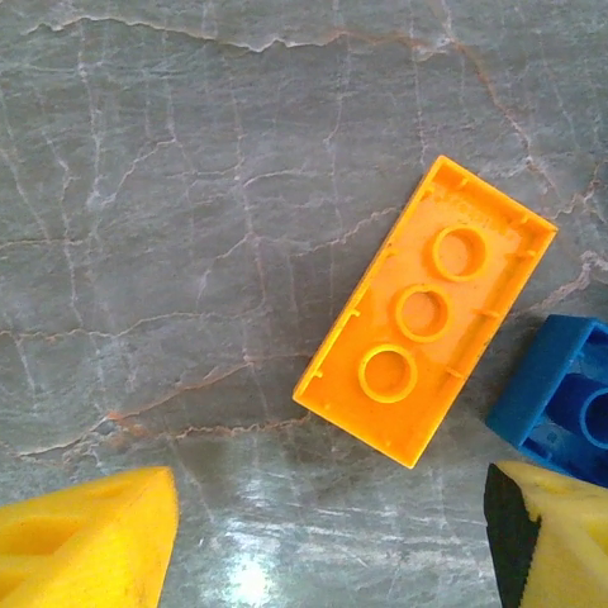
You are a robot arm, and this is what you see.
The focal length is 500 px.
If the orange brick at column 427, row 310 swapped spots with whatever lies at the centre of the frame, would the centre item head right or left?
right
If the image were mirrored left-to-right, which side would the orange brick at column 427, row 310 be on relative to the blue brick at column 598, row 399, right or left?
right
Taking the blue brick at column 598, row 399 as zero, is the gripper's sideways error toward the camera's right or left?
left
